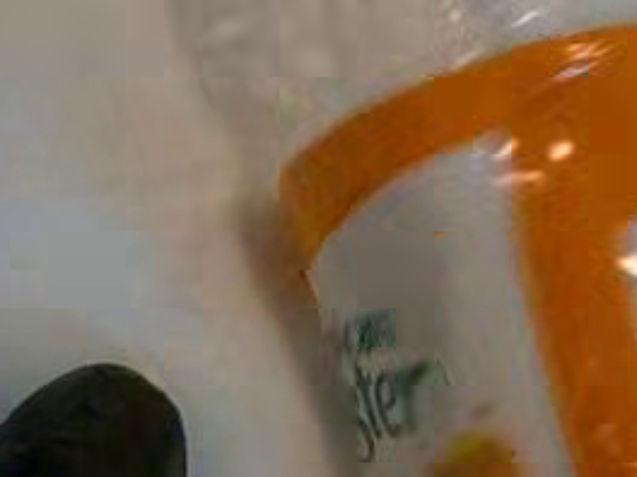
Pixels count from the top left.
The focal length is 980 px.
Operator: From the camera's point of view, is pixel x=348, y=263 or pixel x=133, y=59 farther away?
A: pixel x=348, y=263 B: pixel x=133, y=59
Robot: B: pixel x=133, y=59
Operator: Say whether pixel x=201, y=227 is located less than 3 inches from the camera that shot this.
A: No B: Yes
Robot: A: No
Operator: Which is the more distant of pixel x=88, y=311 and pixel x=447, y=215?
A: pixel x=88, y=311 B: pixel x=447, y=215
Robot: A: pixel x=88, y=311
